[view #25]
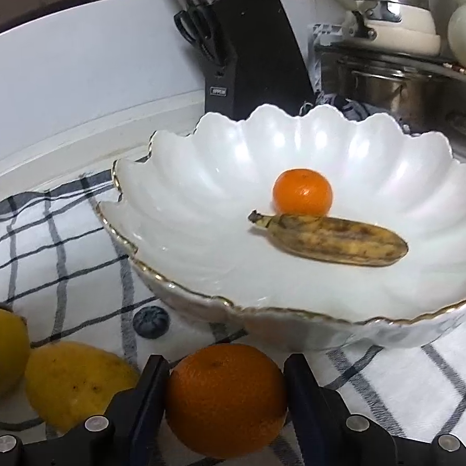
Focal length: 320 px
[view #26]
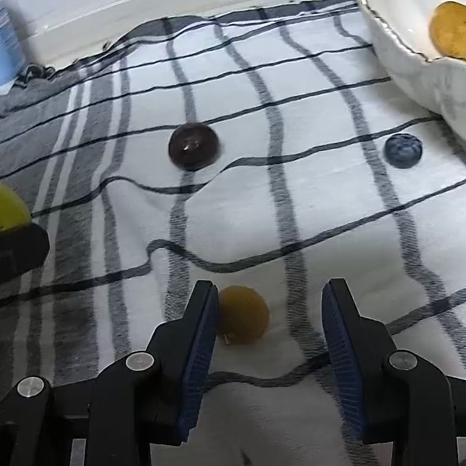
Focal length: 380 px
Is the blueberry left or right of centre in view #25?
left

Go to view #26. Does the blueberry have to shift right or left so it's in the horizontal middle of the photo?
left

